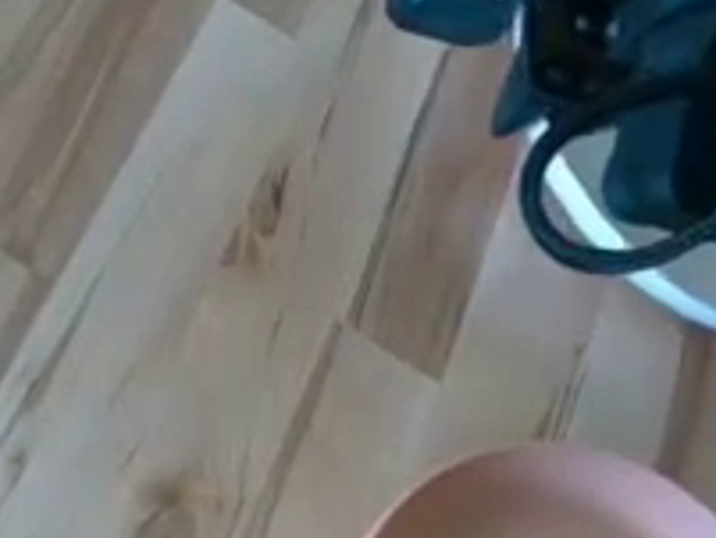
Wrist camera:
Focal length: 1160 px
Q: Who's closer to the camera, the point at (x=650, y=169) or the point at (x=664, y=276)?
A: point at (x=650, y=169)
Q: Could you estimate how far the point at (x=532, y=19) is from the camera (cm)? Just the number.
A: 37.9
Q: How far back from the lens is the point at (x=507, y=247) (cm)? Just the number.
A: 46.1
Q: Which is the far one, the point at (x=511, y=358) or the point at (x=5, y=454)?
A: point at (x=511, y=358)
